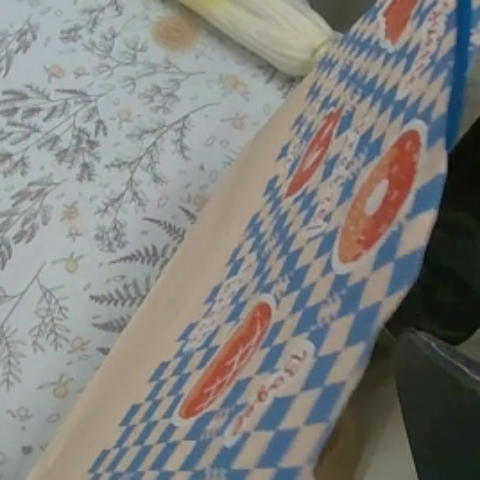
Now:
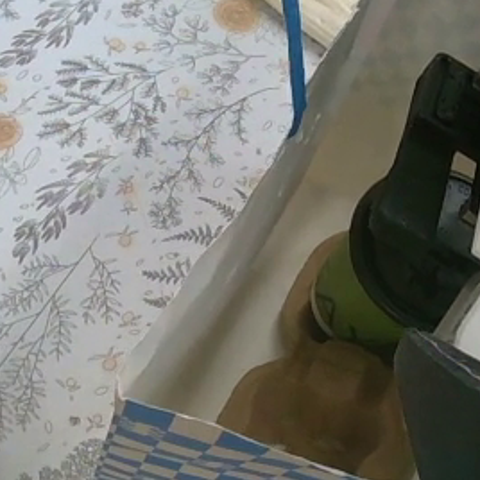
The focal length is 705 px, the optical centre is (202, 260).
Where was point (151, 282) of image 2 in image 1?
[99, 305]
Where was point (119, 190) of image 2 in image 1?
[63, 216]
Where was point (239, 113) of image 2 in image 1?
[180, 131]
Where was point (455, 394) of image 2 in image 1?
on the gripper
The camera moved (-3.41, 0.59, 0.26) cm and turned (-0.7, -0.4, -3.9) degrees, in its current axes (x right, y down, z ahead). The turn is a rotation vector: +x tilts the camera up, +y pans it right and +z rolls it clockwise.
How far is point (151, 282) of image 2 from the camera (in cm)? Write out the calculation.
Same point in image 1: (99, 305)
Lens distortion: small
With the camera's turn undone = (99, 305) rotated by (0.7, 0.4, 3.9) degrees = (102, 289)
Disparity in x = 102 - 151 = -49 px
Pixels from centre = 102 - 202 = -100 px
Depth = (focal length * move right - pixels from centre * move ahead) / disparity = (705 * (-3.41) - (-100) * 0.26) / (-49) = (-2404.05 - (-26)) / (-49) = -2378.05 / (-49) = 48.5 cm
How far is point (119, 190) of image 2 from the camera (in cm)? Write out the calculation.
Same point in image 1: (63, 216)
Lens distortion: small
With the camera's turn undone = (63, 216) rotated by (0.7, 0.4, 3.9) degrees = (72, 198)
Disparity in x = 72 - 119 = -47 px
Pixels from centre = 72 - 202 = -130 px
Depth = (focal length * move right - pixels from centre * move ahead) / disparity = (705 * (-3.41) - (-130) * 0.26) / (-47) = (-2404.05 - (-33.8)) / (-47) = -2370.25 / (-47) = 50.4 cm
